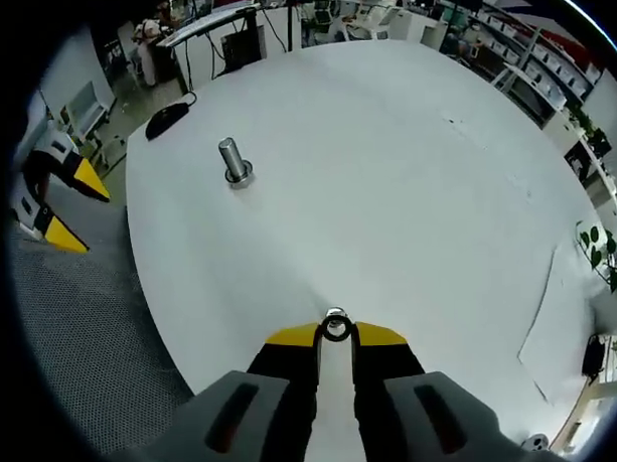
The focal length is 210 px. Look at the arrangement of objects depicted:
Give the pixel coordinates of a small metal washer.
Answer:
(336, 324)

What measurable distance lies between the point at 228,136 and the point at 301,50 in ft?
1.425

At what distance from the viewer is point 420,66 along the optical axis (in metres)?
0.437

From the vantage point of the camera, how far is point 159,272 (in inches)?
8.60

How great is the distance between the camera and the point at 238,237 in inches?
9.15

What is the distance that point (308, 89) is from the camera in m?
0.355

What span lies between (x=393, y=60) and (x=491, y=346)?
0.711 metres

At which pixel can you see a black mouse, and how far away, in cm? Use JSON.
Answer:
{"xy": [167, 117], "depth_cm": 33.4}

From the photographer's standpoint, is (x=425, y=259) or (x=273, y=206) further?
(x=273, y=206)

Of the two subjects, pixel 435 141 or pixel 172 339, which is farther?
pixel 435 141

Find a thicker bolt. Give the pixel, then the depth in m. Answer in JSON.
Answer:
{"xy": [234, 160], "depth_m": 0.223}

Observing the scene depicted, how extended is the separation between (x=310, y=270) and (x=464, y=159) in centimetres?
31.0

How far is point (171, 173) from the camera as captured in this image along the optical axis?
283 mm

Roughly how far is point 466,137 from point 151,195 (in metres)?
0.569

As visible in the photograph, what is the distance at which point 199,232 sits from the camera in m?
0.238

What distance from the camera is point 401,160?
0.269m

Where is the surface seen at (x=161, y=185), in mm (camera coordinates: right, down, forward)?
(-236, -71, 275)

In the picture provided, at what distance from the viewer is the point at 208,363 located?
6.92 inches

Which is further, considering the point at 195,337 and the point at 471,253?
the point at 471,253

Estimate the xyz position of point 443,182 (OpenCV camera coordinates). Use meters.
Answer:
(0.190, -0.069, 0.252)
